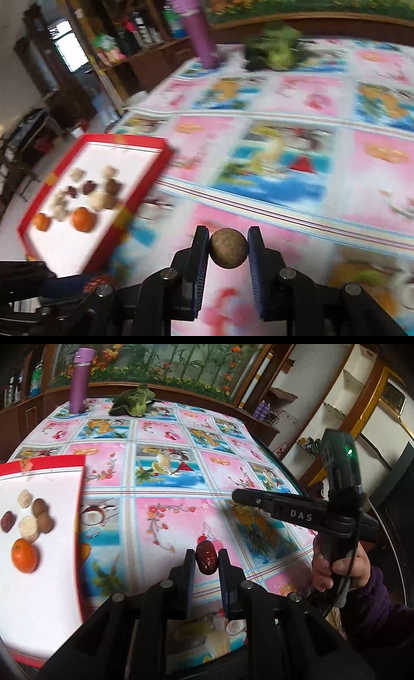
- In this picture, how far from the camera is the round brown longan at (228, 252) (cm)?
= 10.6
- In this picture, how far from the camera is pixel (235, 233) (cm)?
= 11.4
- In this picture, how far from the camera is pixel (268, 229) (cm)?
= 18.1
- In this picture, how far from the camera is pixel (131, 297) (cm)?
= 7.0
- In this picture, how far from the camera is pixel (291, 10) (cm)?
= 93.2
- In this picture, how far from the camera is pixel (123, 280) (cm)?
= 19.5
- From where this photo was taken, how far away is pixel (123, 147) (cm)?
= 36.3
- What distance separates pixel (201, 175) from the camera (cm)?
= 26.0
